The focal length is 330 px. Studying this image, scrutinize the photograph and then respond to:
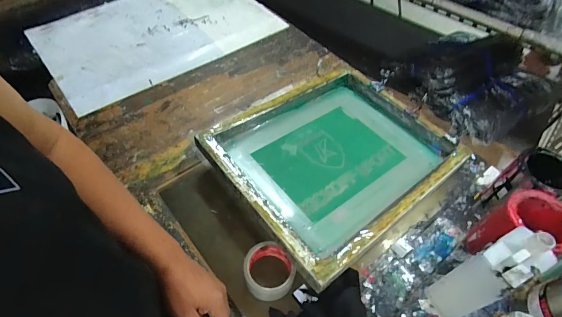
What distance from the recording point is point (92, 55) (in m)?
0.98

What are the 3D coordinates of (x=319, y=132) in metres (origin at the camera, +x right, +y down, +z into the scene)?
(0.096, -0.064, 0.816)

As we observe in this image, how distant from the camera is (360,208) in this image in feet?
2.27

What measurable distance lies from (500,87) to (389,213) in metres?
1.12

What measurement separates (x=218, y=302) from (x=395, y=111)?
673 millimetres

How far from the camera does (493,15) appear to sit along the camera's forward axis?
1259mm

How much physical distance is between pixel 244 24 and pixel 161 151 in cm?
58.6

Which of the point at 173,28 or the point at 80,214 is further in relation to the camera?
the point at 173,28

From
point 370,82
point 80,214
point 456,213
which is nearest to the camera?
point 80,214

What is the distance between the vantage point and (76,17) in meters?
1.06

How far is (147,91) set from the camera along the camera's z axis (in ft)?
2.96

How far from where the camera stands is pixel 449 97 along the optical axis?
1403mm

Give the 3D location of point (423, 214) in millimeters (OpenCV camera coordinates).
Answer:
(317, 124, 726)

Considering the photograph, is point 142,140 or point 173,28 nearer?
point 142,140

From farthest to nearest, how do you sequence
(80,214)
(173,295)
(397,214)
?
(397,214)
(173,295)
(80,214)

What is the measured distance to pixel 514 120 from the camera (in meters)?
1.37

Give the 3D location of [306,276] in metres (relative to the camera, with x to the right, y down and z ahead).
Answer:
(0.044, 0.205, 0.567)

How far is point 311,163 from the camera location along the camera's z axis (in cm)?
74.7

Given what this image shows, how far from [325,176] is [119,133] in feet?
1.72

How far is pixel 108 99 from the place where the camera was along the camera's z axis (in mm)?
873

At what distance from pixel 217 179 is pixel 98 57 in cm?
59.1

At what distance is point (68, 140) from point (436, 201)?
2.356 ft

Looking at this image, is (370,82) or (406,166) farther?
(370,82)
